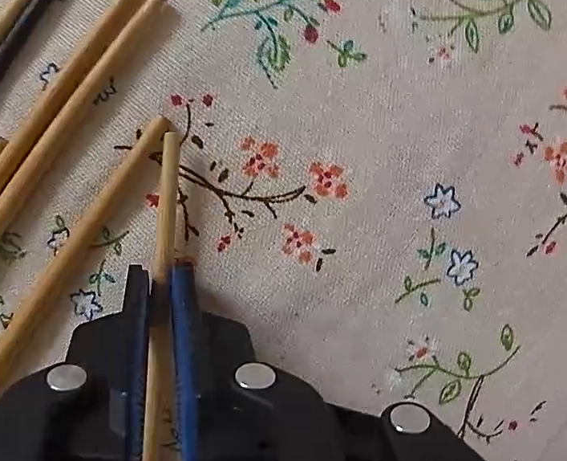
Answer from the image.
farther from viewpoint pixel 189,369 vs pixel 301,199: pixel 301,199
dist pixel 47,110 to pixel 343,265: 9.1 cm
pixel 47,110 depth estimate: 12.3 cm
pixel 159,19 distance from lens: 12.3 cm
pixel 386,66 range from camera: 12.5 cm
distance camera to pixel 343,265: 13.1 cm
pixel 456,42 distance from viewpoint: 12.4 cm
